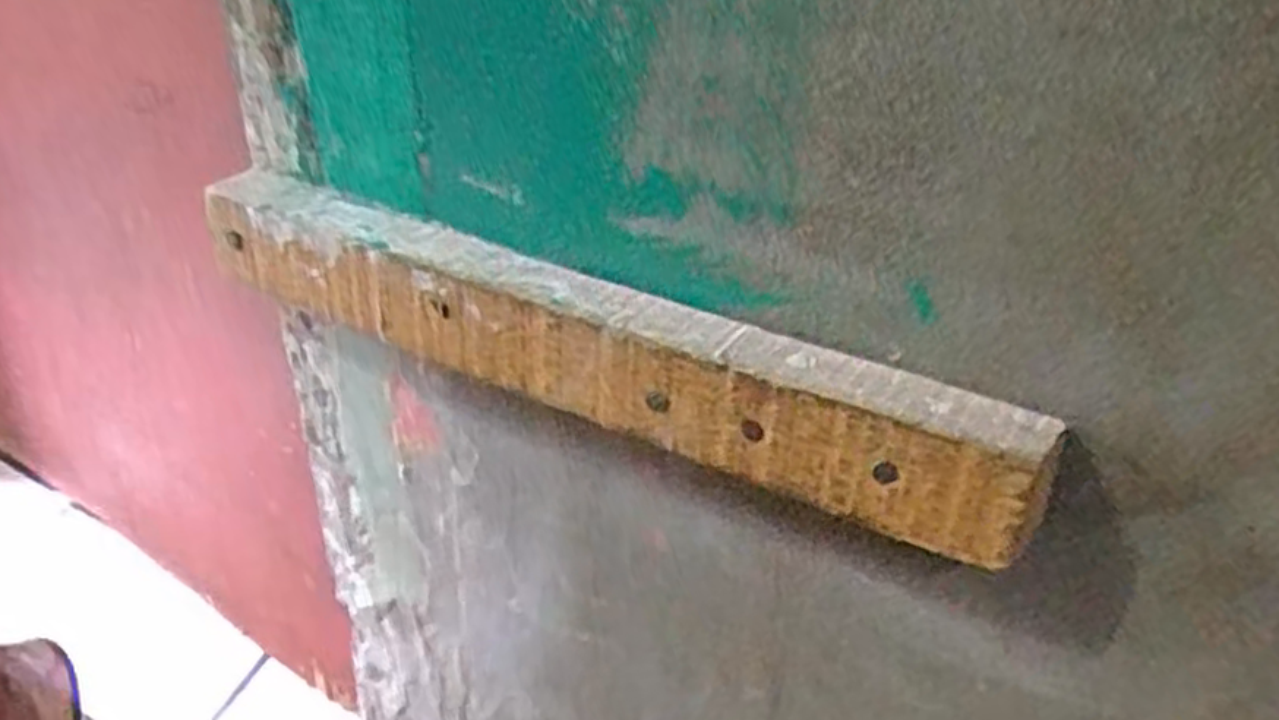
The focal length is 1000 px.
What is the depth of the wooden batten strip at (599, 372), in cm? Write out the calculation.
Opposite edges: (217, 241), (1045, 503)
Actual size ≈ 30.6 cm
Apparent size = √((1045 − 217)² + (503 − 241)²) = 868 px
Depth = focal length × actual size ÷ apparent size = 1000 × 30.6 ÷ 868 = 35.3 cm
